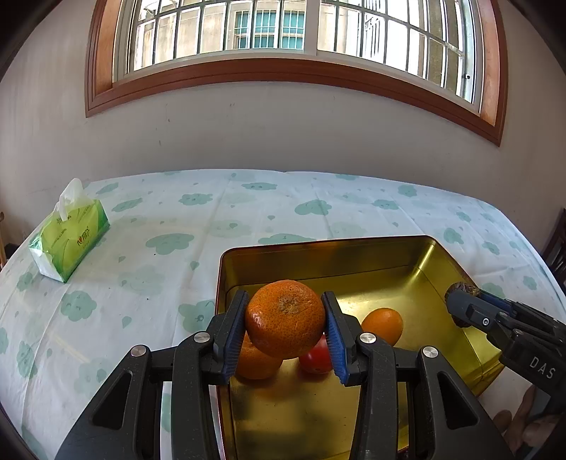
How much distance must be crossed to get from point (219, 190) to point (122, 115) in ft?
1.64

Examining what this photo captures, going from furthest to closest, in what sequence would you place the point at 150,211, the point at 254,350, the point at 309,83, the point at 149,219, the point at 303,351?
the point at 309,83, the point at 150,211, the point at 149,219, the point at 254,350, the point at 303,351

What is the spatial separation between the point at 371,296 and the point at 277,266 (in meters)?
0.10

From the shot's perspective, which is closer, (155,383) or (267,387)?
(155,383)

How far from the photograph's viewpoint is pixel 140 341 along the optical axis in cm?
14.7

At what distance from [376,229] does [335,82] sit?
1.346 ft

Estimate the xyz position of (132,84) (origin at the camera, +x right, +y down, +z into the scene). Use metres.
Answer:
(-0.450, -0.464, 0.400)

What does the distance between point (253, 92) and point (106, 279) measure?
0.53 metres

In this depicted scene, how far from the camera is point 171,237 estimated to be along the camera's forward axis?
0.886 ft

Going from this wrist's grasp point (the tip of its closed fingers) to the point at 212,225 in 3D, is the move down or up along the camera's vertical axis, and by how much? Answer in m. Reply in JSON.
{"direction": "up", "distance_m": 0.054}

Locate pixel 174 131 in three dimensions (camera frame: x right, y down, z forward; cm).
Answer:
(-31.8, -31.3, 51.8)

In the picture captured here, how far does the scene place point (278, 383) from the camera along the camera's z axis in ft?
0.45

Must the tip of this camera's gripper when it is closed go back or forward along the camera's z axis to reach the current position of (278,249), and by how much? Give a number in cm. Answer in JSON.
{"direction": "forward", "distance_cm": 6.2}

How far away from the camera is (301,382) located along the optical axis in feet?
0.45

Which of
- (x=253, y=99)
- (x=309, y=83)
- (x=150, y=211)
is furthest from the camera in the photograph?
(x=253, y=99)

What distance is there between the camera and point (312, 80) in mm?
443

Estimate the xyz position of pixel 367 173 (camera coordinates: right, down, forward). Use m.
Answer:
(0.249, -0.197, 0.599)

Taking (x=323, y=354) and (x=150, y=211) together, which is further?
(x=150, y=211)

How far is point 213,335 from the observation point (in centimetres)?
8.0

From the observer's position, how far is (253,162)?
58.3 centimetres

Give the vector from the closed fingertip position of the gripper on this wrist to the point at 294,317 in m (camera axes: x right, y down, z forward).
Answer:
(0.005, 0.000, -0.037)

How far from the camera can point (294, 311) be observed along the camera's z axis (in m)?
0.10

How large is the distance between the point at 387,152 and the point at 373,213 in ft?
1.08

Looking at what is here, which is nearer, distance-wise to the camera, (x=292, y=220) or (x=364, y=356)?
(x=364, y=356)

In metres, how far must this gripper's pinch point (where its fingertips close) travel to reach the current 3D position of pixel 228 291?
0.09

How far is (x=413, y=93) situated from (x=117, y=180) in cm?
84.7

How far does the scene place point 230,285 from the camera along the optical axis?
0.20 metres
